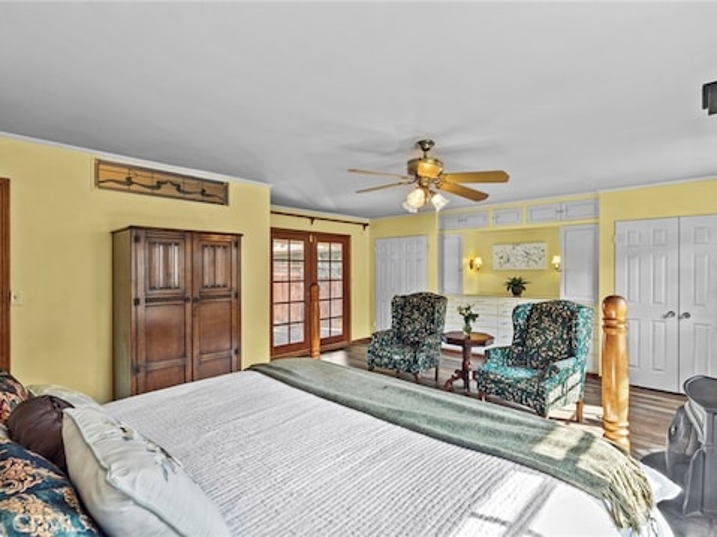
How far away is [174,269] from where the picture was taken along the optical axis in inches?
138

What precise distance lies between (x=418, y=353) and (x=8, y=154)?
12.6ft

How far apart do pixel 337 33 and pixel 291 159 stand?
1.91m

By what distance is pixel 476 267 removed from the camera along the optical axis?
6087mm

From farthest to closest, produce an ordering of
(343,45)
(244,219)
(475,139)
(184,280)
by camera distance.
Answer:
(244,219) > (184,280) > (475,139) > (343,45)

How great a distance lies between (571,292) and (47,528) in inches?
207

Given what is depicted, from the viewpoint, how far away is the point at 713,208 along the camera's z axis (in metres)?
3.93

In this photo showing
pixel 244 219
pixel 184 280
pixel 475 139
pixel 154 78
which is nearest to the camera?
pixel 154 78

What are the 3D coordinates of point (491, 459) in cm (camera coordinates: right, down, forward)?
(46, 66, 137)

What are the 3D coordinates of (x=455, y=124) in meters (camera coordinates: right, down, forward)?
(0.65, -0.95, 2.64)

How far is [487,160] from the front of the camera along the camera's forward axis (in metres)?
3.44

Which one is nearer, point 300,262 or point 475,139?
point 475,139

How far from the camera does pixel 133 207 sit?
370cm

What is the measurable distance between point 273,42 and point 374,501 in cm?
179

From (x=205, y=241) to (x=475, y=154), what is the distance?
8.10 feet

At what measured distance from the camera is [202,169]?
4.02 m

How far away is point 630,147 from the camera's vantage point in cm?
306

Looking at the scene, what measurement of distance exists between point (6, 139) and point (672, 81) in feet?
14.1

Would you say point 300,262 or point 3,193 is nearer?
point 3,193

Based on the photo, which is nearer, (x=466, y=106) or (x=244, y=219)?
(x=466, y=106)

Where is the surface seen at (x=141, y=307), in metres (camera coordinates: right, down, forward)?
(-1.74, 0.31, 3.31)

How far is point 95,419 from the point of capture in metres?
1.11

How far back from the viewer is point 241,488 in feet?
4.06
